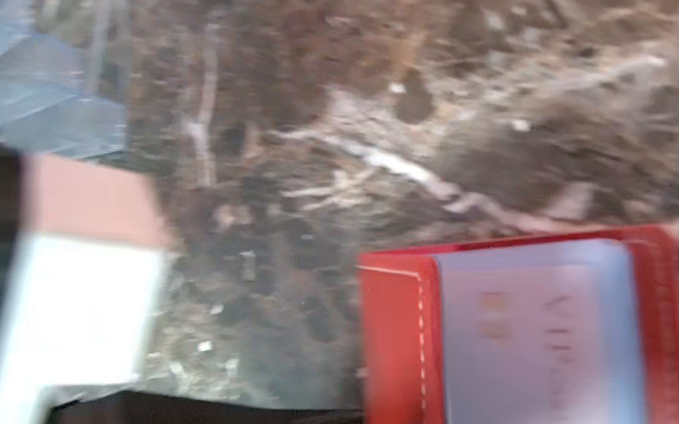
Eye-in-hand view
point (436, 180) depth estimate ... 159 millimetres
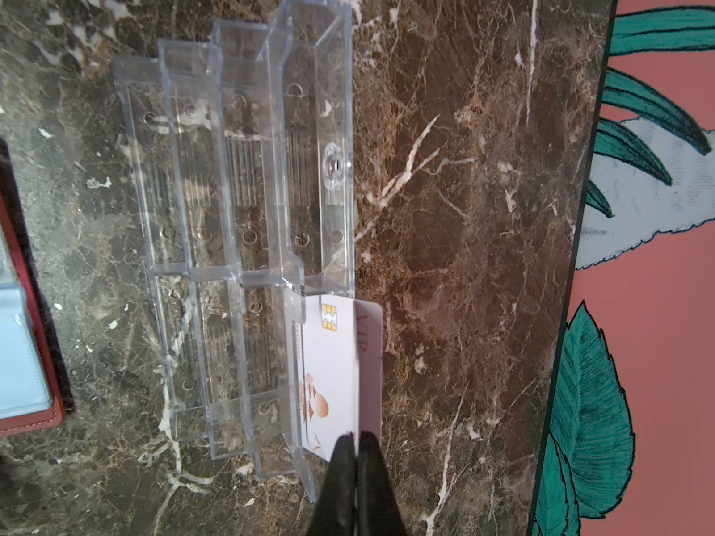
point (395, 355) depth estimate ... 261 millimetres
